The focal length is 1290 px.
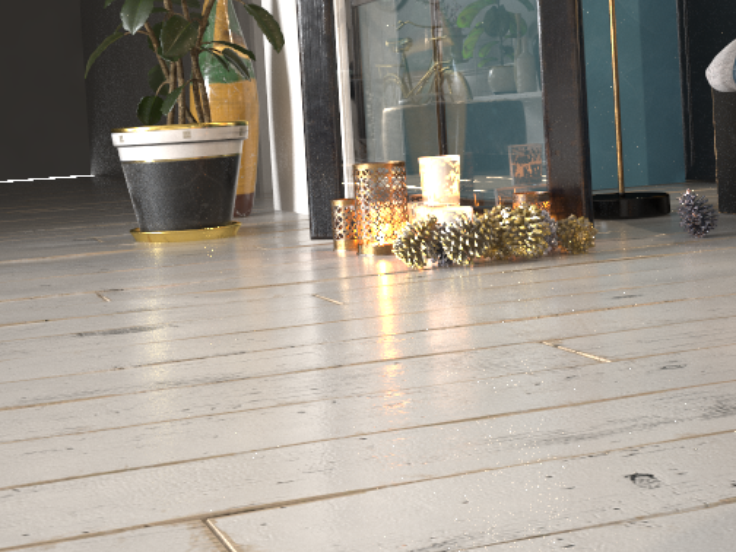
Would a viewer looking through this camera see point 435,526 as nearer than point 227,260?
Yes

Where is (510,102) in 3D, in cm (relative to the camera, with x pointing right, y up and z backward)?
(30, 37, -274)

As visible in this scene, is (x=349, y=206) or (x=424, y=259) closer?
(x=424, y=259)

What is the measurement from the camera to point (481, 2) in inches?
107

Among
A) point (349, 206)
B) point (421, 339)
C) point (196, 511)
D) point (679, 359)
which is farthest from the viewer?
point (349, 206)

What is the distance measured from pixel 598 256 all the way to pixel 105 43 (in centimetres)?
156

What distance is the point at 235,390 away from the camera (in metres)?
1.37

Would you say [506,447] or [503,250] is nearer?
[506,447]

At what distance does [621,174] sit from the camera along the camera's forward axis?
3226 mm

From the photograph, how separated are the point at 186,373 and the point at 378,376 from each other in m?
0.23

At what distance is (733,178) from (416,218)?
0.90 meters

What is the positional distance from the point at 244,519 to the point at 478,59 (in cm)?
196

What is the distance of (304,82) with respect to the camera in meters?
2.91

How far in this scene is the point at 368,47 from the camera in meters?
2.85

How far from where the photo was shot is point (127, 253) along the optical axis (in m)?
3.05

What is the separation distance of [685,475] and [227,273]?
1.59m

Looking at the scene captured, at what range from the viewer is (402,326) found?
172cm

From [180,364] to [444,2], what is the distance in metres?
1.46

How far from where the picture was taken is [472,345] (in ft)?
5.10

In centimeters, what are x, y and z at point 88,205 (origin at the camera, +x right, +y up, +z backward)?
(-115, 29, -531)

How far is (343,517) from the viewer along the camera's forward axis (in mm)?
917

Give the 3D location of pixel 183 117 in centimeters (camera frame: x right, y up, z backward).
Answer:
(-48, 41, -331)

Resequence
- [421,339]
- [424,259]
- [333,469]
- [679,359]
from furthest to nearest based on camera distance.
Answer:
[424,259], [421,339], [679,359], [333,469]
